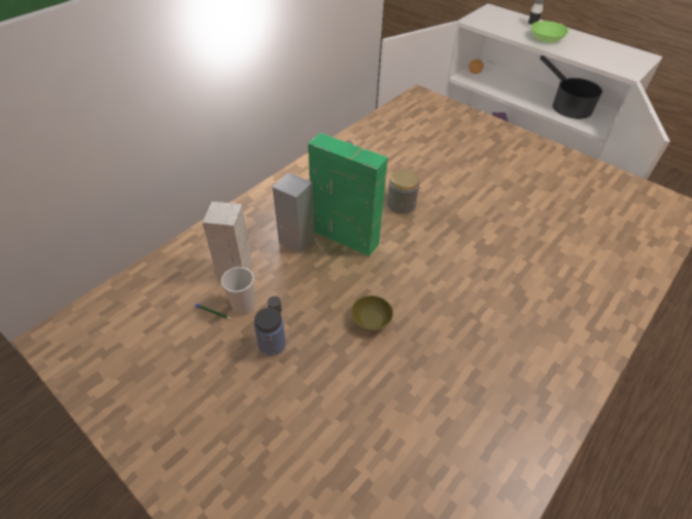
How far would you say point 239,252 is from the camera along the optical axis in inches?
45.92

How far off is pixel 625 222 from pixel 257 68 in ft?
3.928

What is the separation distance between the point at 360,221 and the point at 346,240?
0.098 m

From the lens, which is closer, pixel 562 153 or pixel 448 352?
pixel 448 352

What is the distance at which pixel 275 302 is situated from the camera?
1164mm

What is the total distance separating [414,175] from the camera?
1.387 m

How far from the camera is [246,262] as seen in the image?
1.240 m

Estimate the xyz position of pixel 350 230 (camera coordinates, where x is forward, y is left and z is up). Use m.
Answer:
(1.286, -0.011, 0.077)

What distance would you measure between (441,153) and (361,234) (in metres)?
0.538

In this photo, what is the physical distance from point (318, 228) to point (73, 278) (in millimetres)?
727

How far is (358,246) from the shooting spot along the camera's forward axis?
1.312m

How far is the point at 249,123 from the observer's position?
1629 millimetres

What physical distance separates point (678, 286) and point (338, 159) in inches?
83.68

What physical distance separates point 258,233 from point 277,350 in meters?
0.402

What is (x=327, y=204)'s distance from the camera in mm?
1267

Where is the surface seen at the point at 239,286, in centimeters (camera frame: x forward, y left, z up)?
(118.1, 25.9, -6.6)

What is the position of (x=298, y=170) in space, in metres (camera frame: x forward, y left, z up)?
(1.561, 0.154, 0.285)

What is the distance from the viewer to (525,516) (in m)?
0.898

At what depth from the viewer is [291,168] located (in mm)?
1568
